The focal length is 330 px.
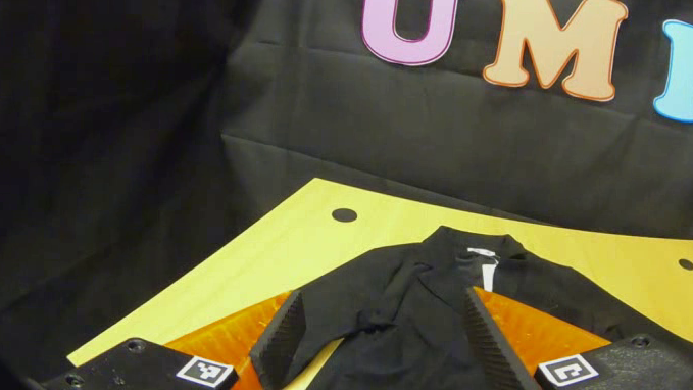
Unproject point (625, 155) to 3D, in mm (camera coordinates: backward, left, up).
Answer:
(-556, -659, 72)

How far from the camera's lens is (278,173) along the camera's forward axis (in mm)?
1004

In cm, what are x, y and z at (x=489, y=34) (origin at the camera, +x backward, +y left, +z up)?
(-61.7, -33.4, 42.2)

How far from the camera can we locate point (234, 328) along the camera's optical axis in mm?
109

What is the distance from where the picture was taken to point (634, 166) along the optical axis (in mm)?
550

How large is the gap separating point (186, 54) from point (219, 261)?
2.005 ft

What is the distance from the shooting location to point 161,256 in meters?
0.831

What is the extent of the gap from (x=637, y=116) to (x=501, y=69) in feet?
1.224

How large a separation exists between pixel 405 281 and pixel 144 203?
2.231 ft

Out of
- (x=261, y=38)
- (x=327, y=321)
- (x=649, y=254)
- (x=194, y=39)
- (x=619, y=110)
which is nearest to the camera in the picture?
(x=327, y=321)

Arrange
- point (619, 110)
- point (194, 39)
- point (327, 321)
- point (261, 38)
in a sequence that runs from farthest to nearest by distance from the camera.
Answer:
point (261, 38), point (194, 39), point (619, 110), point (327, 321)

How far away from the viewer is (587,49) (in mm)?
513

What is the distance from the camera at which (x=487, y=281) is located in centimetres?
43.5

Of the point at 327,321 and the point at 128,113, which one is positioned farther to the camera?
the point at 128,113

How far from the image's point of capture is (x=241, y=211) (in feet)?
3.620

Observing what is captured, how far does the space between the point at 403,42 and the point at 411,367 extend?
0.792m

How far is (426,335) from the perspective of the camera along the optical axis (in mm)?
357

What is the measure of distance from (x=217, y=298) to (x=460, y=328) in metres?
0.316

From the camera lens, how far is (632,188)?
0.567 meters

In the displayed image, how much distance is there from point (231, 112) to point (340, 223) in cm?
61.3

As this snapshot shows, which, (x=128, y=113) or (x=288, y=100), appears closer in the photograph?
(x=128, y=113)

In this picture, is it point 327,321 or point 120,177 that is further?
point 120,177

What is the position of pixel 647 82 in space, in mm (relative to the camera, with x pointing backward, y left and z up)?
(-459, -695, 260)
